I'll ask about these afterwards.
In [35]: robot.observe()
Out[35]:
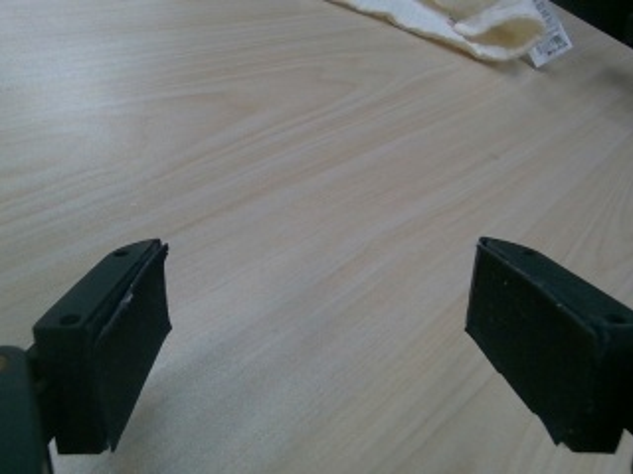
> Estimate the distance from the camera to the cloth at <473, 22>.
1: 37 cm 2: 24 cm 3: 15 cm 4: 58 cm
1
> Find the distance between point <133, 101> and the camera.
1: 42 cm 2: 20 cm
2
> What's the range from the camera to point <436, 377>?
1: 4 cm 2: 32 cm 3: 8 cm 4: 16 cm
4
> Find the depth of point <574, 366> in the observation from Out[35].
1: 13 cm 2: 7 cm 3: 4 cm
2
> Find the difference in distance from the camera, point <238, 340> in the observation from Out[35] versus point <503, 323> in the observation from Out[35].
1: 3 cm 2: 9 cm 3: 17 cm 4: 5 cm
4
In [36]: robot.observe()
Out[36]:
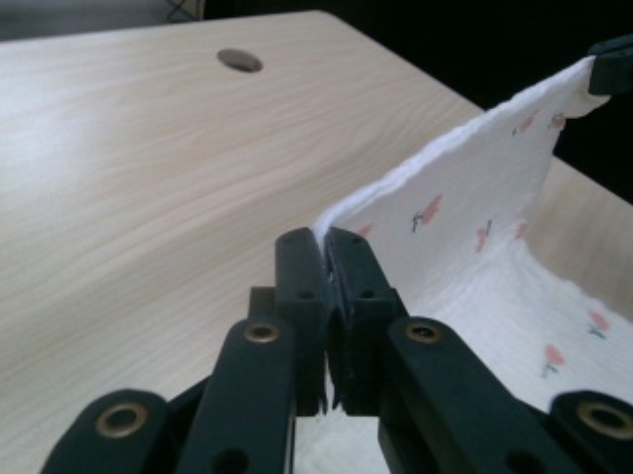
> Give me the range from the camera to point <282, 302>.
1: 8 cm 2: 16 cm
1
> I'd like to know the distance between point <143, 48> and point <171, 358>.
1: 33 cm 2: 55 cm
1
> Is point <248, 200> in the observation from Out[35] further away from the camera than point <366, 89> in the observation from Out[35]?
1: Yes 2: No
2
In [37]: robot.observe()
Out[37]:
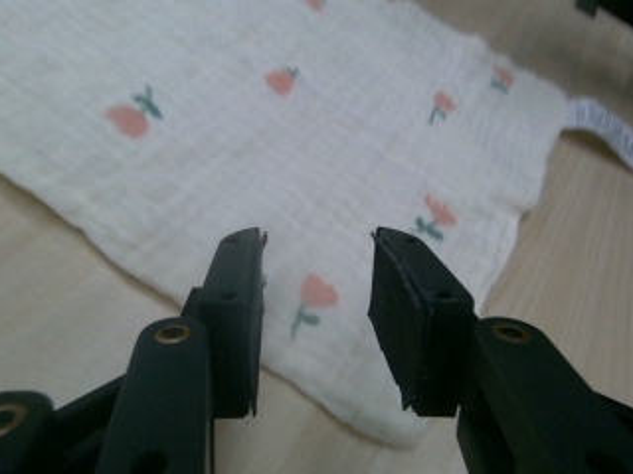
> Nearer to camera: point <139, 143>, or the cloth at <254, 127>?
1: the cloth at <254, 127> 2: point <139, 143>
2
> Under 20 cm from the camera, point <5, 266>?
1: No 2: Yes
2
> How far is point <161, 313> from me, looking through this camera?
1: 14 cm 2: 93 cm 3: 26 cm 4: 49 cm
1
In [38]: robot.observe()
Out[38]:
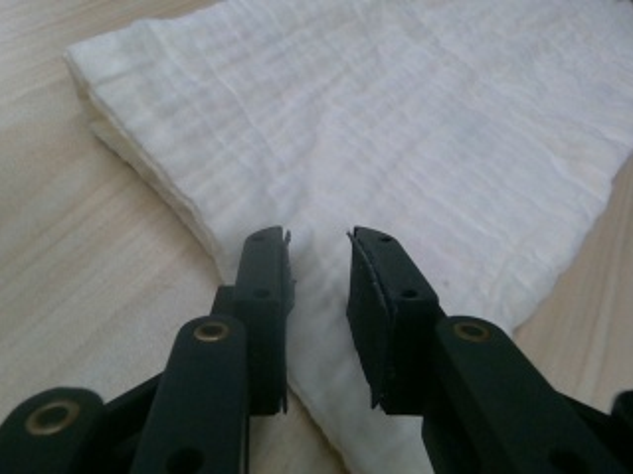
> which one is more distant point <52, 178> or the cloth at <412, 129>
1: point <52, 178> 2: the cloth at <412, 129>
2
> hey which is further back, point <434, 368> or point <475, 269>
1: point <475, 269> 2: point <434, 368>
1
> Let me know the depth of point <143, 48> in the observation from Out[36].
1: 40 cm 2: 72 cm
1
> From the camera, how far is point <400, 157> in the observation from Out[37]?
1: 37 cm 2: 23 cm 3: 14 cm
2
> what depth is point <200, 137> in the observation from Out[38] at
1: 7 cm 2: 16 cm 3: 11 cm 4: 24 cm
3
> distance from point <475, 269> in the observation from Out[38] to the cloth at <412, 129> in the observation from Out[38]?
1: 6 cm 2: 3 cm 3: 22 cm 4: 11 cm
1
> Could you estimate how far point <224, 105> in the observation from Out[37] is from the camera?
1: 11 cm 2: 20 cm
2
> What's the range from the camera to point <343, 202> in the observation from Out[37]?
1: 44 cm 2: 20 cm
2
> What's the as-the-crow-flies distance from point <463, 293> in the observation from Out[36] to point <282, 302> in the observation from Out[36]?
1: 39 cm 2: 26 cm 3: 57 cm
2
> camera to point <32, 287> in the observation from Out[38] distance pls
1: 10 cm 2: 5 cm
1
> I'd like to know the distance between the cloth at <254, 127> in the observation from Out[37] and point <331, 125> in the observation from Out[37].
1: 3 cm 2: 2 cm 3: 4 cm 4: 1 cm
3
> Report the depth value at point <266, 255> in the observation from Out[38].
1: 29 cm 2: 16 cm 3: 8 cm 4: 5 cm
3
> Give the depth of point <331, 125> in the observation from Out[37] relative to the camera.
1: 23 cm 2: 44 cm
1
